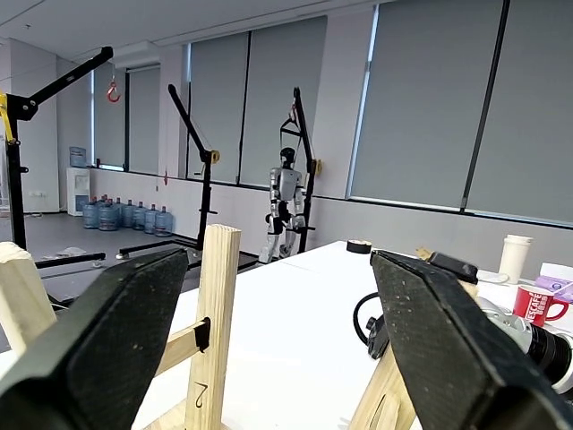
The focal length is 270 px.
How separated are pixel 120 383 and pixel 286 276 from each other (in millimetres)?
695

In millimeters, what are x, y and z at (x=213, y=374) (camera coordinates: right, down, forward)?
(-59, 112, 220)

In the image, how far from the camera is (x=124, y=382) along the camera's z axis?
6.2 cm

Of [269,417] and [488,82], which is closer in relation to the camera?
[269,417]

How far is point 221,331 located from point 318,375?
0.240m

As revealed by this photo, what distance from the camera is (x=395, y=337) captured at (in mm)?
80

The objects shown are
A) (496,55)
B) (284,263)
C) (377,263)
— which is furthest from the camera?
(496,55)

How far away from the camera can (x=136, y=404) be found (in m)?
0.068

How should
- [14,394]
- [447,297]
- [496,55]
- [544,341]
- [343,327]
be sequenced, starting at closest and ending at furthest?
[14,394]
[447,297]
[544,341]
[343,327]
[496,55]

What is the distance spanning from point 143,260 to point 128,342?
0.023 metres

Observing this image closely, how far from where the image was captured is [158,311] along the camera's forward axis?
77mm

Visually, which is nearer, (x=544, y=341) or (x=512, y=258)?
(x=544, y=341)

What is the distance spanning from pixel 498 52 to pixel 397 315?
2734 mm

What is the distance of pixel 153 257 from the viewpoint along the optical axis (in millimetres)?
82

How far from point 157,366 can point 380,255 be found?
7.7cm

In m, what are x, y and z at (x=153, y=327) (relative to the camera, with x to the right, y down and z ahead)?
(-0.037, 0.025, 0.075)

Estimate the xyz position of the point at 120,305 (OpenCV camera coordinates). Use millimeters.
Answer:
(-37, 16, 60)

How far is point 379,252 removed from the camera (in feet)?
0.309

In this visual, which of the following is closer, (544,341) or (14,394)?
(14,394)

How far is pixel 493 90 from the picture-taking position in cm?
197.9

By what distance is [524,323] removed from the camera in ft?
1.028

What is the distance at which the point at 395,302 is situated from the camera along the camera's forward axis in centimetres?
8.1
